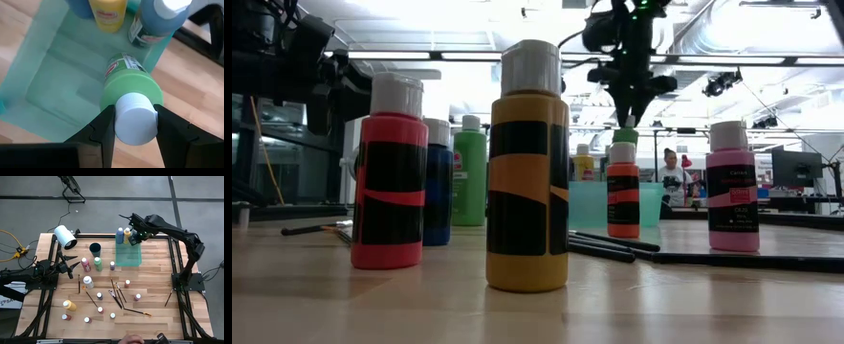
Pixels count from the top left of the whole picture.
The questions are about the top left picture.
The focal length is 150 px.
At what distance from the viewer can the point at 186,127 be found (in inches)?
2.65

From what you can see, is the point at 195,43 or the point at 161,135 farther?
the point at 195,43

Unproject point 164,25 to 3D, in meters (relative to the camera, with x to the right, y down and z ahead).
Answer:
(0.050, -0.055, 0.139)

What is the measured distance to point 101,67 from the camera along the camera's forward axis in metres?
0.284

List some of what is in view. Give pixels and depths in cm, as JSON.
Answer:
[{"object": "green paint bottle", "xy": [130, 86], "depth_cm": 10.2}]

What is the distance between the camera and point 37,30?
27.7 cm

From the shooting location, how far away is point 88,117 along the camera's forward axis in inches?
11.56

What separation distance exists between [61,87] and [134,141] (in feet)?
0.750

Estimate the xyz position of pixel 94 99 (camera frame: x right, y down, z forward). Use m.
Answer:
(-0.034, 0.029, 0.290)

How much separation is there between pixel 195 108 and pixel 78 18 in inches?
11.15

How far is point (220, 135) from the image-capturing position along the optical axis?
29.6cm

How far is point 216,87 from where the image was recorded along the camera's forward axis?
0.937 ft

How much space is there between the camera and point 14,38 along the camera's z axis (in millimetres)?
279

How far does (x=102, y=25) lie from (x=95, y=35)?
4.3 centimetres

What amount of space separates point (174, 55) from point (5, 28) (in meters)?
0.311

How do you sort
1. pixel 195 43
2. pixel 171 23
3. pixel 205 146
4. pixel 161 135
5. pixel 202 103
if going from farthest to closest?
pixel 202 103 → pixel 195 43 → pixel 171 23 → pixel 161 135 → pixel 205 146

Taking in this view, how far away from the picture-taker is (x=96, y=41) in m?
0.279

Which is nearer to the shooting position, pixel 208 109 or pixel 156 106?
pixel 156 106
